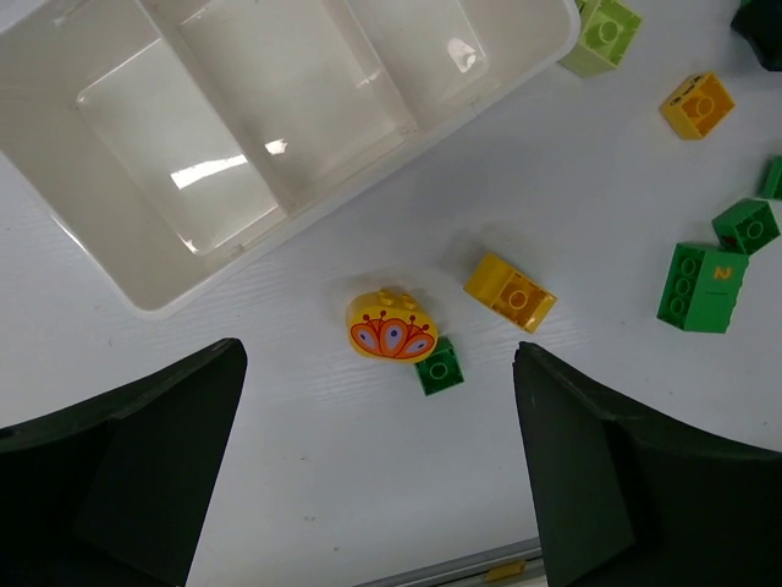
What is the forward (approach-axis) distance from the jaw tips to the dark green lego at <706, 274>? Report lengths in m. 0.158 m along the approach axis.
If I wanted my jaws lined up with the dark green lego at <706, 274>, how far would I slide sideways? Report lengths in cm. Estimate: 24.0 cm right.
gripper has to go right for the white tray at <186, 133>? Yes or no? no
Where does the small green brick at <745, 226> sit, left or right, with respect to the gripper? I'm going with right.
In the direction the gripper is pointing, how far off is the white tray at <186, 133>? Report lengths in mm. 190 mm or so.
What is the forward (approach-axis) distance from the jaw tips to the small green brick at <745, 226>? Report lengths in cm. 19.1 cm ahead.
